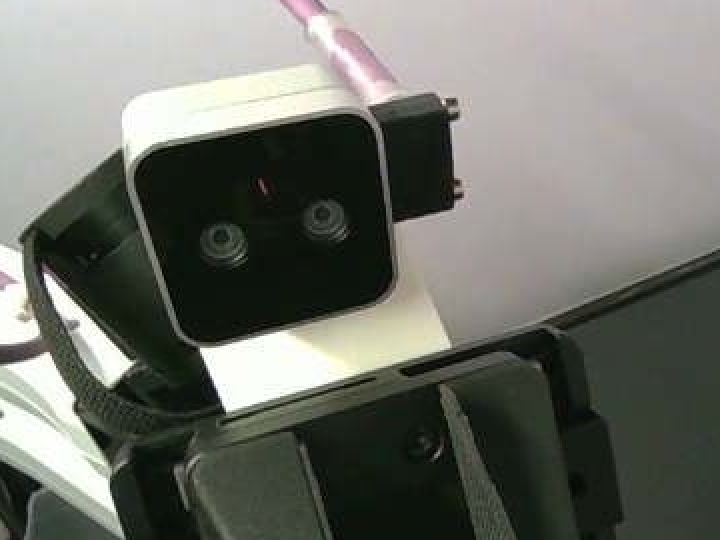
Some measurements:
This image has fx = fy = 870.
Between the spot at <373, 233> and the spot at <675, 17>, the object deeper in the scene is the spot at <675, 17>.
The spot at <485, 93> appears at a camera distance of 667 mm.
Measured from the camera, the spot at <487, 411> is 158 mm away.
The depth of the spot at <673, 509> is 545 mm.
Of the spot at <627, 81> and the spot at <443, 447>, the one sitting further away is the spot at <627, 81>.
The 3D distance between the spot at <443, 447> and the spot at <675, 17> comes to 593 mm.
From the spot at <485, 93> to the spot at <487, 411> it is 540 mm.
